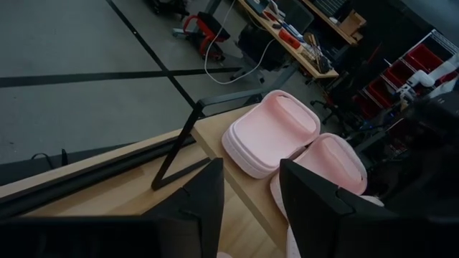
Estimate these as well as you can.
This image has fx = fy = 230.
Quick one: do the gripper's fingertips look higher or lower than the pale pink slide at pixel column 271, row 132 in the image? lower
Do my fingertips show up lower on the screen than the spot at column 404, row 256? no
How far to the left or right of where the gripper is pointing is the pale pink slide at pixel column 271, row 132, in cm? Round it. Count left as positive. -5
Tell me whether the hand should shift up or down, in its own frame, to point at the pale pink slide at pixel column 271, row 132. down
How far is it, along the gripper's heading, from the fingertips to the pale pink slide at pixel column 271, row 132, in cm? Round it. 21
